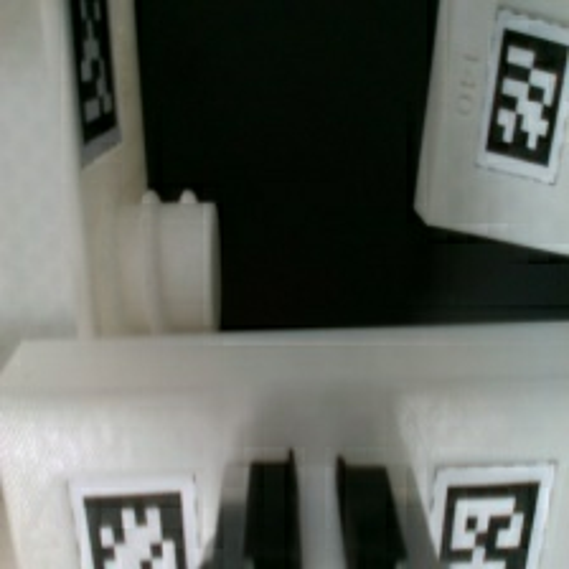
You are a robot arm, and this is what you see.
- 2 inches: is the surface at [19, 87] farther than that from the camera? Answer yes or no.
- Yes
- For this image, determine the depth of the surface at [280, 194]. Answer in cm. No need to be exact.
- 13 centimetres, roughly.
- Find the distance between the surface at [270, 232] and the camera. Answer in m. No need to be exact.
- Approximately 0.13 metres.
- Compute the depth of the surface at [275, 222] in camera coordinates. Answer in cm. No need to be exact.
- It's about 13 centimetres away.
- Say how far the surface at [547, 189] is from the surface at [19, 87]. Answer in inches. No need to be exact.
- About 6 inches, straight-line.
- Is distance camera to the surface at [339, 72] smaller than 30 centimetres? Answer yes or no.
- Yes
